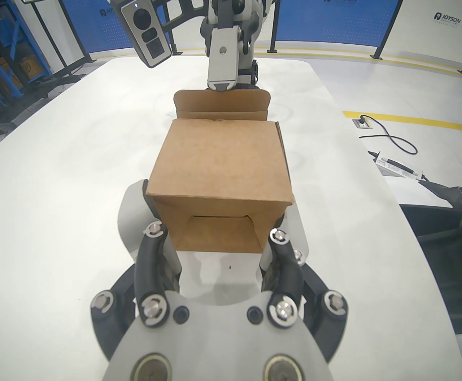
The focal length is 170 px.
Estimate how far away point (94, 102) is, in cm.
33.3
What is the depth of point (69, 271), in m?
0.142
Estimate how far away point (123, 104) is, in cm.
32.5
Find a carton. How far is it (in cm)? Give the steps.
Position in the image: (220, 165)
Edge pixels: (148, 183), (291, 187)
Apparent size = √((291 - 148)² + (187 - 183)²) = 143 px
Real size ≈ 8.0 cm
Depth = focal length × real size / apparent size = 170 × 8.0 / 143 = 9.5 cm
